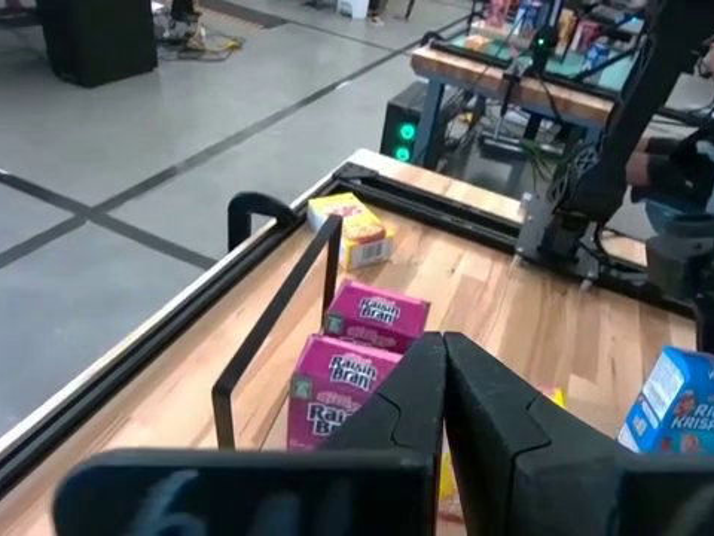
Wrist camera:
Q: Camera distance of the surface at (692, 230)?
[1] 69.4 cm
[2] 324.7 cm
[3] 150.1 cm
[4] 32.1 cm
A: [4] 32.1 cm
Q: Camera distance of the surface at (264, 268)?
[1] 174.1 cm
[2] 105.5 cm
[3] 287.2 cm
[4] 64.0 cm
A: [4] 64.0 cm
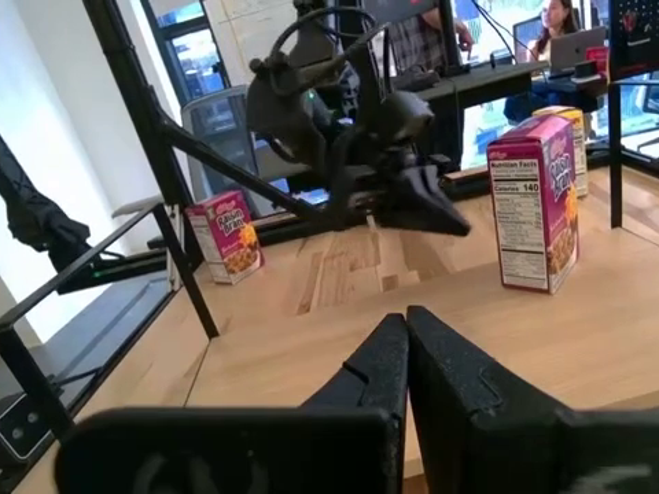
Q: Camera distance of the surface at (56, 334)?
[1] 1395.7 cm
[2] 306.8 cm
[3] 2976.8 cm
[4] 654.4 cm
A: [2] 306.8 cm
Q: Camera distance of the surface at (10, 191)?
[1] 52.4 cm
[2] 79.8 cm
A: [2] 79.8 cm
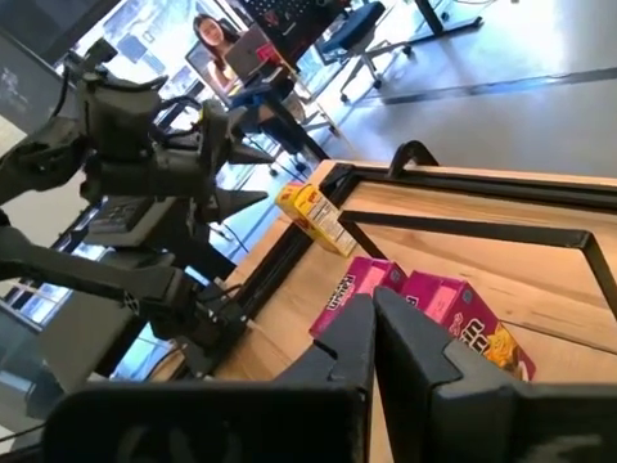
Q: Camera distance of the surface at (260, 161)?
[1] 54.0 cm
[2] 208.8 cm
[3] 106.2 cm
A: [1] 54.0 cm
Q: Camera distance of the surface at (388, 59)?
[1] 371.1 cm
[2] 1485.0 cm
[3] 742.4 cm
[4] 2970.6 cm
A: [1] 371.1 cm
